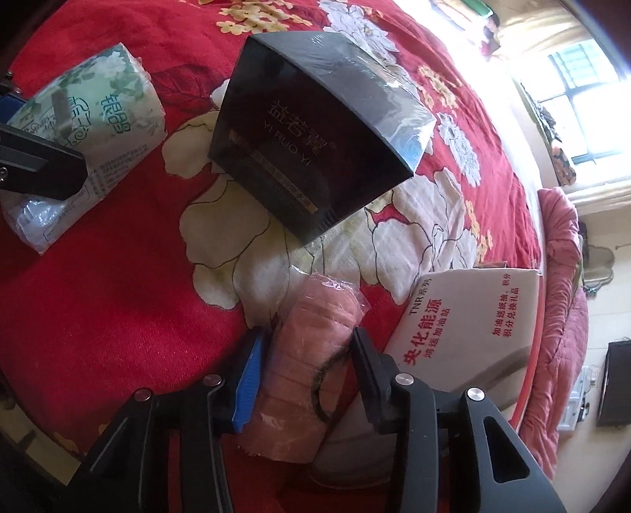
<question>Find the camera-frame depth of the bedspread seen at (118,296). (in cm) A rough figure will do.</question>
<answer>7 centimeters.</answer>
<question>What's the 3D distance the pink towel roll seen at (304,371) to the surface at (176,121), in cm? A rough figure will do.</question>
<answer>13 centimeters.</answer>
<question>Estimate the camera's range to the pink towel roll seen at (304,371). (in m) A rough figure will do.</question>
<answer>0.10 meters.</answer>
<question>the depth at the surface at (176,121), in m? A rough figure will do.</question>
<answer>0.09 meters.</answer>
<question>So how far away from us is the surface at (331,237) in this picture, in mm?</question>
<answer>127 millimeters.</answer>
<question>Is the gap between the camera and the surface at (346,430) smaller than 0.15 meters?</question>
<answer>Yes.</answer>
